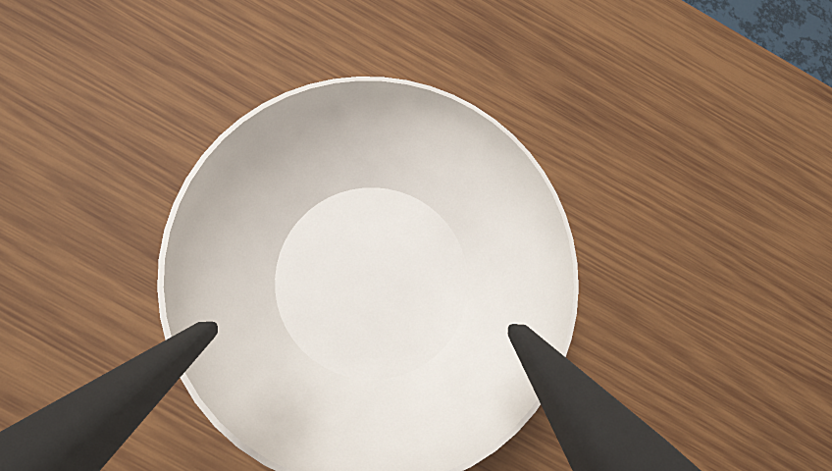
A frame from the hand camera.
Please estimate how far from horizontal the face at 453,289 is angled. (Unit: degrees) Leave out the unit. 0
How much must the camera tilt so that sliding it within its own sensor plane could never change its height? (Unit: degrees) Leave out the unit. 17
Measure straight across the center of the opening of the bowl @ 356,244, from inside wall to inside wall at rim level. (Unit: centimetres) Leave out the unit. 16
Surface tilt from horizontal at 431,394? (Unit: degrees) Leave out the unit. 45
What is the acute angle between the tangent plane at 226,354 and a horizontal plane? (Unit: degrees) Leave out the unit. 52
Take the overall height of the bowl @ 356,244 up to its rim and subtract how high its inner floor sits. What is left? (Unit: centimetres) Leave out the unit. 5
